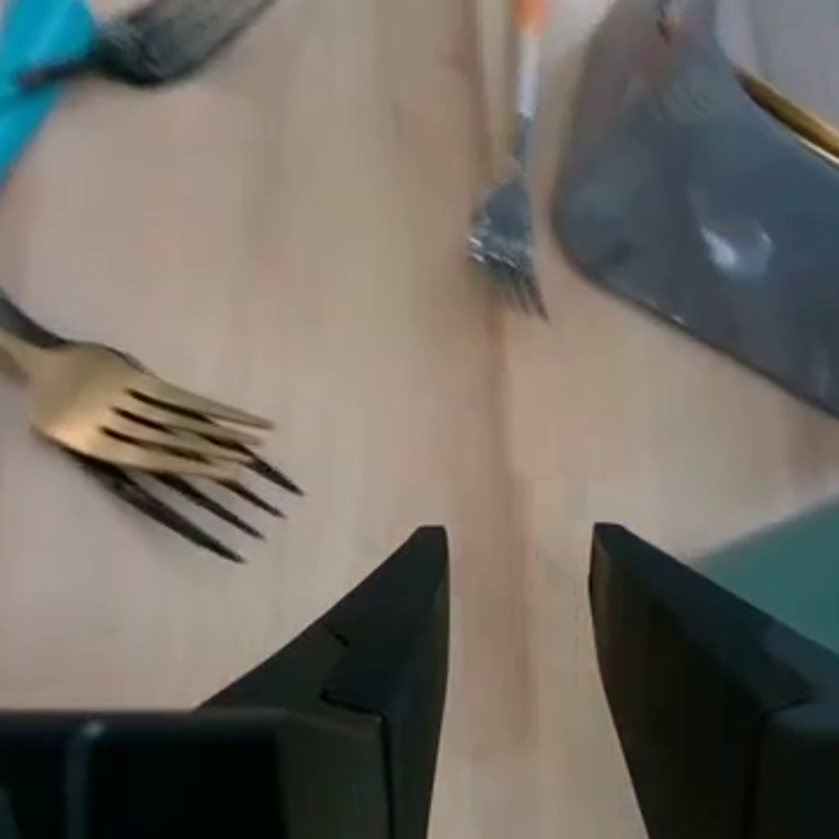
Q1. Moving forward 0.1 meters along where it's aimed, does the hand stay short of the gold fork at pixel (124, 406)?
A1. no

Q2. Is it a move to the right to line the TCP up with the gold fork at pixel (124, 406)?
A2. no

